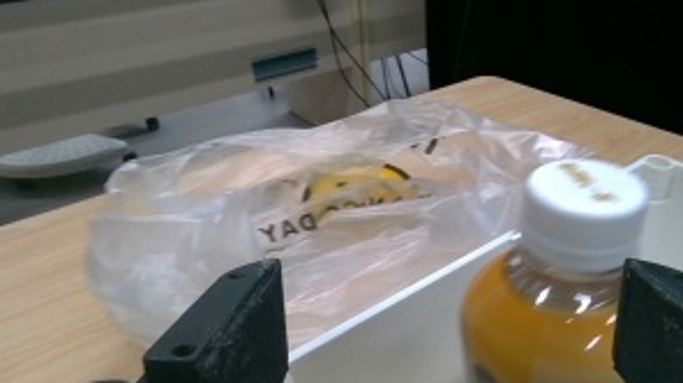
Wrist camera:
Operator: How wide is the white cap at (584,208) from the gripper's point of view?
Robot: Around 2.8 cm, I'd say.
